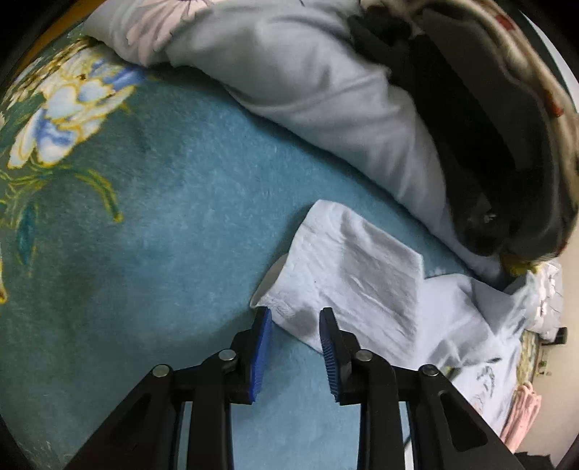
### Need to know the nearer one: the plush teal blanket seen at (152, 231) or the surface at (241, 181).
The plush teal blanket seen at (152, 231)

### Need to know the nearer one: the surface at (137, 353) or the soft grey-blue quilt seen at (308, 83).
The surface at (137, 353)

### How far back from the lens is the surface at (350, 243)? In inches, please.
Roughly 5.6in

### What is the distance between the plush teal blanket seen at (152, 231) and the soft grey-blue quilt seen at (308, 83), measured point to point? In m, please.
Roughly 0.136m

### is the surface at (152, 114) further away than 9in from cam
No

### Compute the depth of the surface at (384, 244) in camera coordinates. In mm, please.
Roughly 140mm

